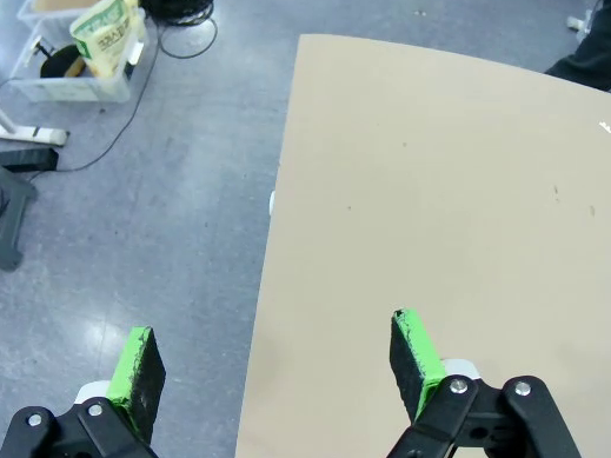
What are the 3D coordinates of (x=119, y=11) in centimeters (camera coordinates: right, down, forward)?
(-66.4, -77.7, 128.9)

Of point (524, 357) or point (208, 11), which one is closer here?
point (524, 357)

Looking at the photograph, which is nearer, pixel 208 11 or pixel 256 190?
pixel 256 190

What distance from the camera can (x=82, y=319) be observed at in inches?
50.67

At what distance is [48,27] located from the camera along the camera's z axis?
59.43 inches

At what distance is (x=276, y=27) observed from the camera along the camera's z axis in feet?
5.27

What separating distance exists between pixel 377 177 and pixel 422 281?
11.8 centimetres

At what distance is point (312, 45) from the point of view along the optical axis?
1.611 ft

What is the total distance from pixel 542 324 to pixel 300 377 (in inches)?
10.02

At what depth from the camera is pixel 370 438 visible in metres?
0.36

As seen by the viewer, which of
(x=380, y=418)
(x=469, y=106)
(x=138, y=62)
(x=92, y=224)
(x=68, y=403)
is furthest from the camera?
(x=138, y=62)

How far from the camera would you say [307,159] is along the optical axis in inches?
17.54

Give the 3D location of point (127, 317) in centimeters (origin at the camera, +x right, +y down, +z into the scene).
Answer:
(-57.7, 29.1, 129.0)

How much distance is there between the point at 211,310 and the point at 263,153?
554mm

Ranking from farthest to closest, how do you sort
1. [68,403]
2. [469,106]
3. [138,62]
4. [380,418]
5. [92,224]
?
[138,62] > [92,224] > [68,403] > [469,106] > [380,418]

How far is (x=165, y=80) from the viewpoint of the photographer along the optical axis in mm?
1540

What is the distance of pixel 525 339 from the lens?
0.39 meters

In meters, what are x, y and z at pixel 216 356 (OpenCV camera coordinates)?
(-0.273, 0.392, 1.254)

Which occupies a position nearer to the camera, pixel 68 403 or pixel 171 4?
pixel 68 403

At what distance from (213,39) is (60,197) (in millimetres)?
872

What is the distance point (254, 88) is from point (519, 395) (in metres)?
1.56

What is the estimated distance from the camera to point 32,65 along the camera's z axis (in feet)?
4.98

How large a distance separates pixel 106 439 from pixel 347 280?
0.34m
